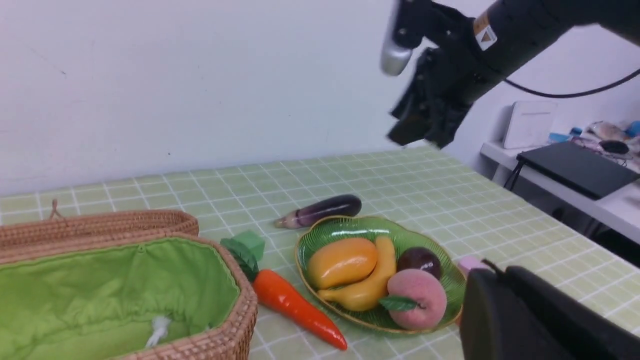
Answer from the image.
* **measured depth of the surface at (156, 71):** 72 cm
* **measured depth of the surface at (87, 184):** 75 cm
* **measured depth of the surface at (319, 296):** 58 cm
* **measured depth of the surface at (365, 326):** 55 cm
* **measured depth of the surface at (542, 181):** 119 cm
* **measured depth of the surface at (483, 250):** 81 cm
